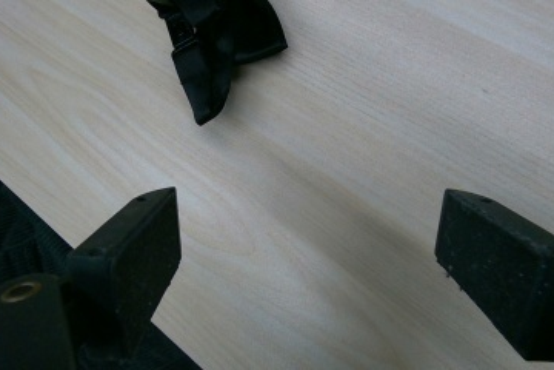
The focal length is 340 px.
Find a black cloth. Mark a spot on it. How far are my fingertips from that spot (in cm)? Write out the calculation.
Where the fingertips would meet: pixel (305, 204), depth: about 11.2 cm
Black cloth: pixel (226, 34), depth: about 14.5 cm
Ahead = object depth - fingertip depth = 14.5 - 11.2 = 3.3 cm
Right of the fingertips: about -3.2 cm
Down from the fingertips: about -7.2 cm
Total distance = sqrt(ahead^2 + right^2 + down^2) = sqrt(3.3^2 + (-3.2)^2 + (-7.2)^2) = 8.5 cm
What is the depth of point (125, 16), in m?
0.18
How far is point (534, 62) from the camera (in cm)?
12.8
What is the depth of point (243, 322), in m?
0.15
